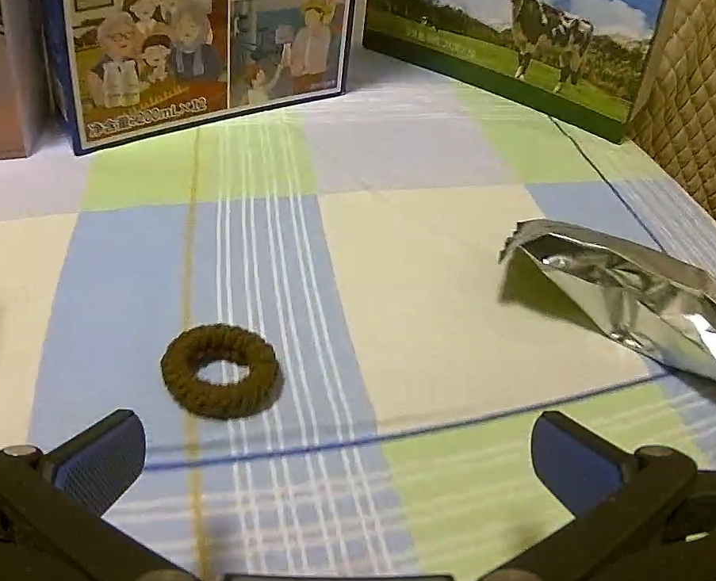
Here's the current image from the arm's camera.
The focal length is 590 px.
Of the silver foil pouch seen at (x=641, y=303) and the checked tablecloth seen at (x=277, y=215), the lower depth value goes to the silver foil pouch.
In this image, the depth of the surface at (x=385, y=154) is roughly 0.404 meters.
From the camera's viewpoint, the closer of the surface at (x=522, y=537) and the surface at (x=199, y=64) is the surface at (x=522, y=537).
